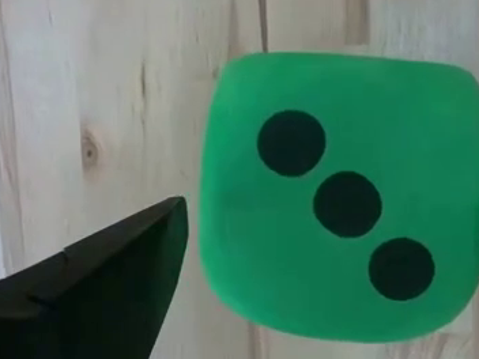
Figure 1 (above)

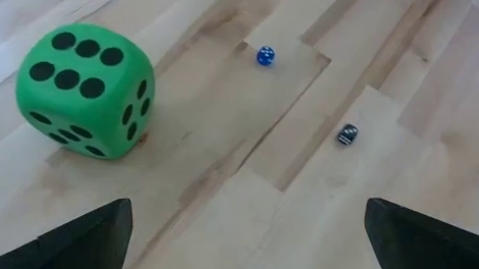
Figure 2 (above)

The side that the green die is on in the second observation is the left.
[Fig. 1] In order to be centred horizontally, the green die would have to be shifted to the left.
